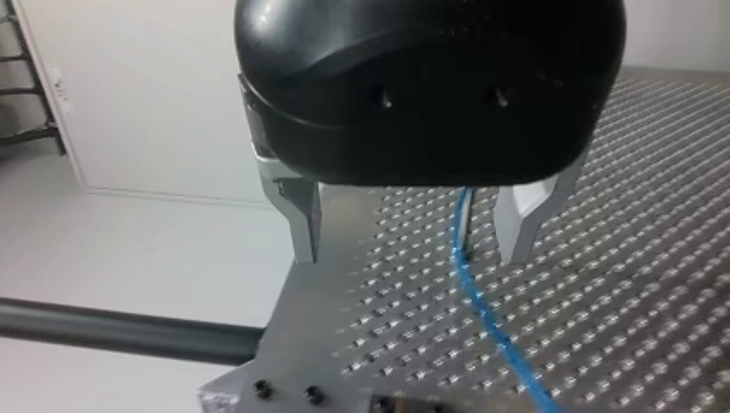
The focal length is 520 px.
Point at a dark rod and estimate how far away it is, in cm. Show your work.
Location: (37, 322)
Endpoints: (127, 351), (131, 313)
Size in pixels = √((131 − 127)² + (351 − 313)²) = 38 px
Real size ≈ 2.7 cm
Distance = focal length × real size ÷ size in pixels = 520 × 2.7 ÷ 38 = 36.9 cm
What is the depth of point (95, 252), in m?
1.483
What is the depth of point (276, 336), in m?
0.345
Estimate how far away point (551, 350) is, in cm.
34.2
